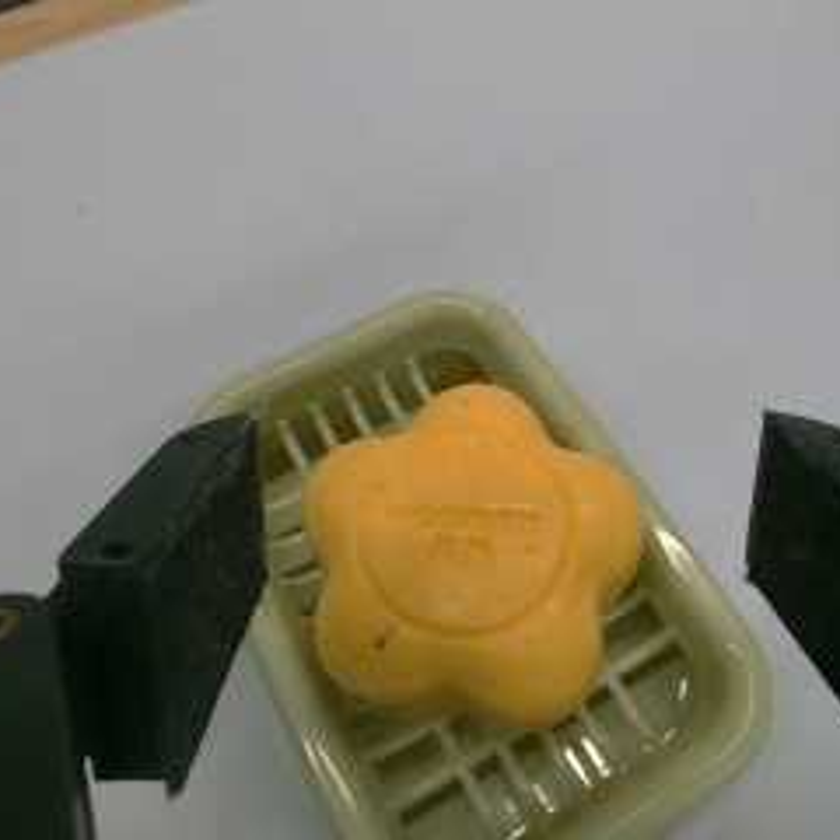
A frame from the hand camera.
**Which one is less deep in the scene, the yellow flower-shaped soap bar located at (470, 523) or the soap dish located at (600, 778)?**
The yellow flower-shaped soap bar

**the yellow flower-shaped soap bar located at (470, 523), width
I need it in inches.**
~2.3 in

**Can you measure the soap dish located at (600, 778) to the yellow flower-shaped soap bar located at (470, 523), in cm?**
~6.2 cm

